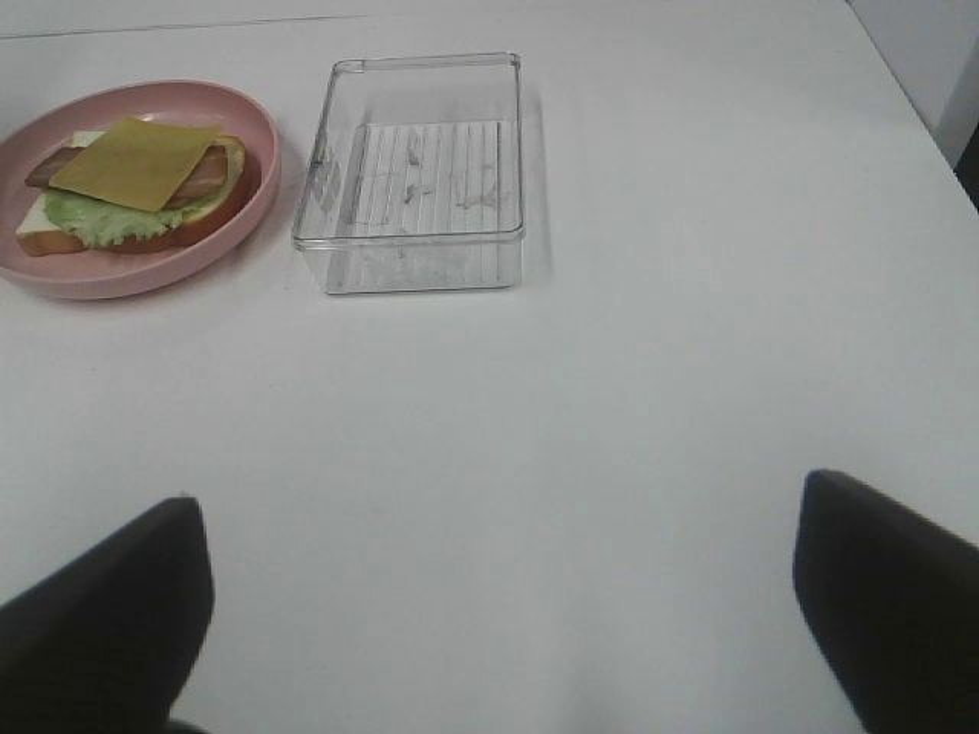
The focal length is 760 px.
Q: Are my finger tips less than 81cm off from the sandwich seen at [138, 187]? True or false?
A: true
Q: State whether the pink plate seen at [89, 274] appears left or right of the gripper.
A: left
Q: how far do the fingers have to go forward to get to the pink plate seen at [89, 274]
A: approx. 36.1cm
